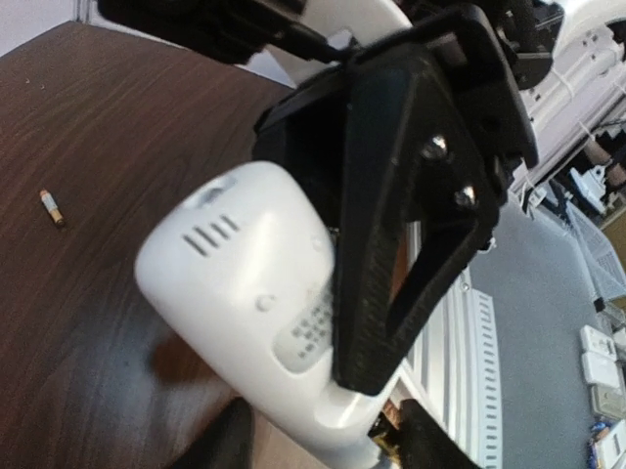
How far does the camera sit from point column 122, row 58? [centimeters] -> 39.3 centimeters
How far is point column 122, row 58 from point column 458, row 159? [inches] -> 21.1 inches
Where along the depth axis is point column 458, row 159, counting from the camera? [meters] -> 0.084 meters
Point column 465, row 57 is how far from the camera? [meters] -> 0.079 meters
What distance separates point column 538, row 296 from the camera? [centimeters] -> 44.7 centimeters
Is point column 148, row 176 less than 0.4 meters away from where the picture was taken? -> yes
